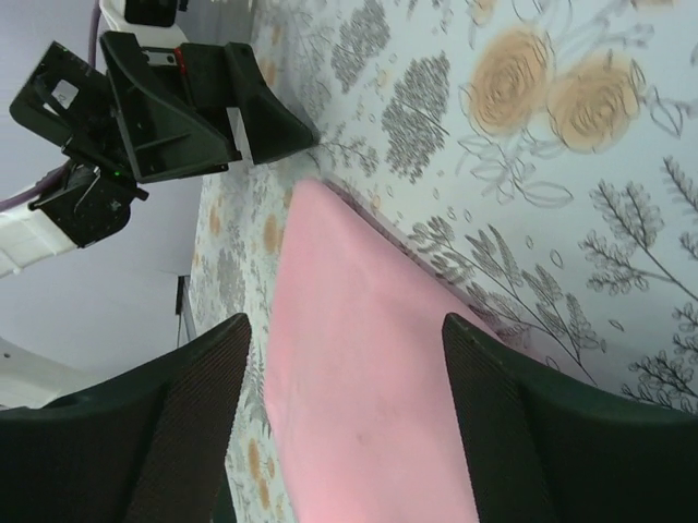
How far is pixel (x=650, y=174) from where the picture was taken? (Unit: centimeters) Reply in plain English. The camera sees pixel (x=650, y=174) at a depth of 12.4 cm.
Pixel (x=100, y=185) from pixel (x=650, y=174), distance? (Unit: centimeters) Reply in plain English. Between pixel (x=100, y=185) and pixel (x=650, y=174), the distance is 40.4 cm.
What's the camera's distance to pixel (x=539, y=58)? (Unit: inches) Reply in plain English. Pixel (x=539, y=58) sits 6.2 in from the camera.
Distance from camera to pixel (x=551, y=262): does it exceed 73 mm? yes
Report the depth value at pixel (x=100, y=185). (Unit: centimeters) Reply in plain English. The estimated depth of pixel (x=100, y=185) from the camera is 37.9 cm.
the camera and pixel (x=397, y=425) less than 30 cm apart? yes
